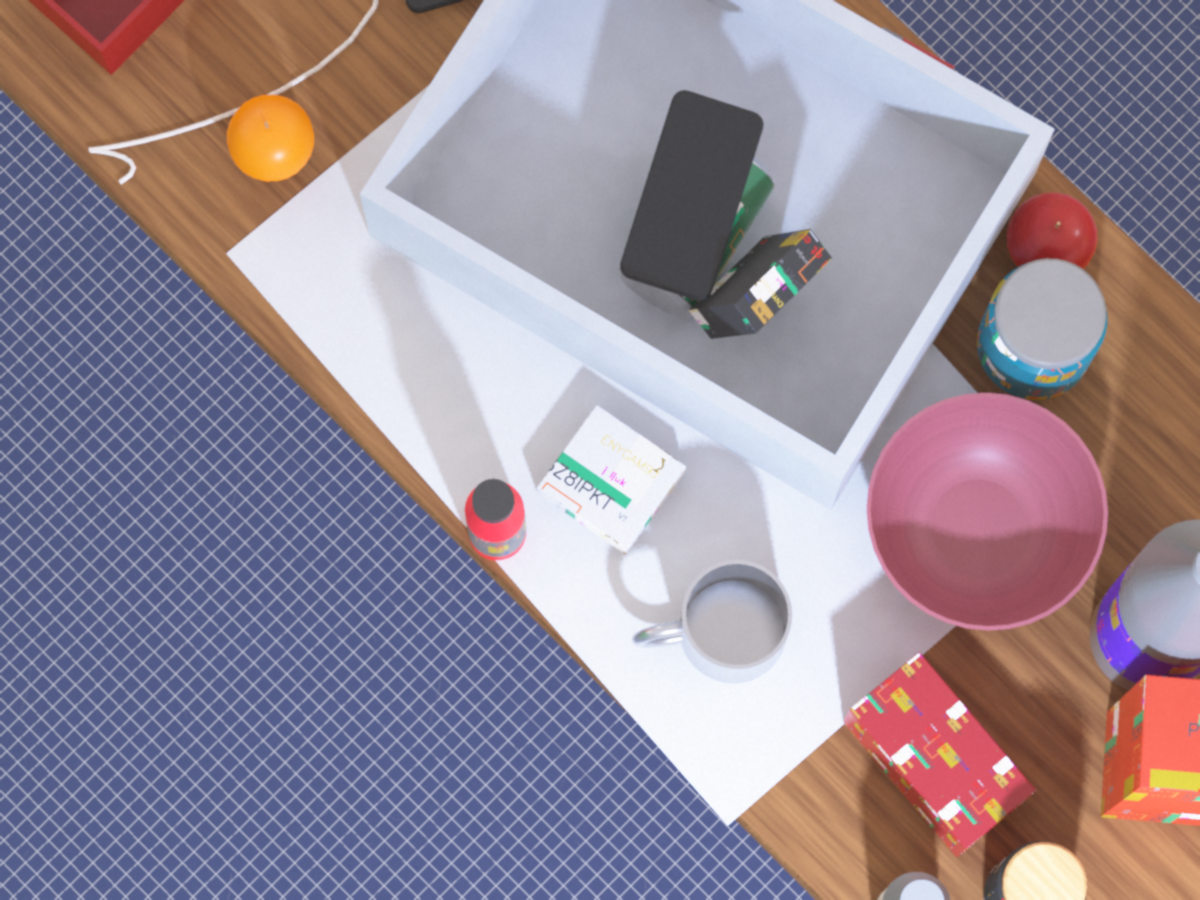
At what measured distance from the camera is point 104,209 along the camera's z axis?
3.637 metres

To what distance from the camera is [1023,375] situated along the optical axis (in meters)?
2.708

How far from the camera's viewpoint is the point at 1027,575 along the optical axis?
2.743 metres

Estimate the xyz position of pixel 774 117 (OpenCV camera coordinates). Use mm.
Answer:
(131, -249, 2818)

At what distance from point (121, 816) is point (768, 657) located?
104.7cm

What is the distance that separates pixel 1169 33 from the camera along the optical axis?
367.4cm

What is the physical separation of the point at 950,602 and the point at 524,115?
1.593ft

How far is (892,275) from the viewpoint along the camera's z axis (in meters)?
2.795

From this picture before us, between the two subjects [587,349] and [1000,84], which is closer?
[587,349]

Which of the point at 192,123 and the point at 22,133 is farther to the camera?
the point at 22,133

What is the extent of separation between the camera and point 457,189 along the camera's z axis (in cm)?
280.7

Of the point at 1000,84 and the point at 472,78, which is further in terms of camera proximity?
the point at 1000,84

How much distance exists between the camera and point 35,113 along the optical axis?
2.822m

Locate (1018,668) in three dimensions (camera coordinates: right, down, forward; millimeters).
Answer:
(305, 159, 2741)

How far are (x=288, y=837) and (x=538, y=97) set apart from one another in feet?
3.180

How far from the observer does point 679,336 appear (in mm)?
2785

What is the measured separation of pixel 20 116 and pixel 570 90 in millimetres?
995
